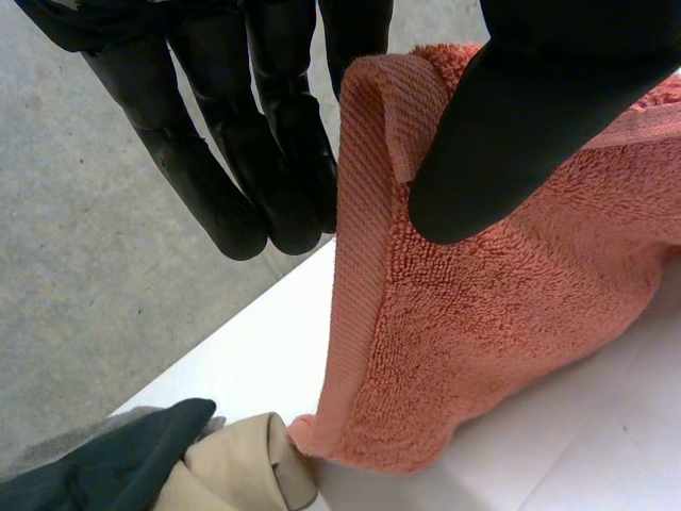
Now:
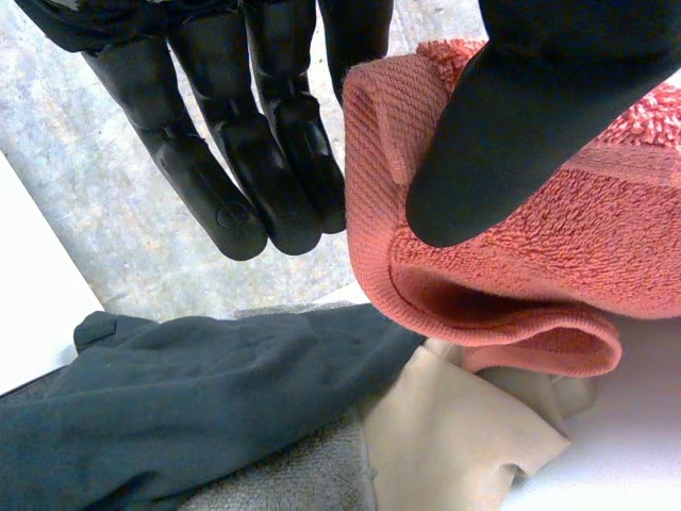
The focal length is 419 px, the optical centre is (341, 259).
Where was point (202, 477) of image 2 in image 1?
out of view
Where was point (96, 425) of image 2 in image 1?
out of view
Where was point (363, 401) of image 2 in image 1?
out of view
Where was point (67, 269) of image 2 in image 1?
out of view
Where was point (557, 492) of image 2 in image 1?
out of view
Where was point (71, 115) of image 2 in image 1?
out of view
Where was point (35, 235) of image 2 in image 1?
out of view
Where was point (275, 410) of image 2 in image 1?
out of view
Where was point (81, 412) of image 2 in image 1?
out of view
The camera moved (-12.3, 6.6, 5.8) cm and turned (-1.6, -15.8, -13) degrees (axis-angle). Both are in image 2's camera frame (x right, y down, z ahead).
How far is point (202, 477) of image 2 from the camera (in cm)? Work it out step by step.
In image 1: out of view, so can't triangulate
Depth ≈ 22.7 cm
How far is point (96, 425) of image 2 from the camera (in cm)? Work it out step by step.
In image 1: out of view, so can't triangulate
Depth ≈ 21.9 cm
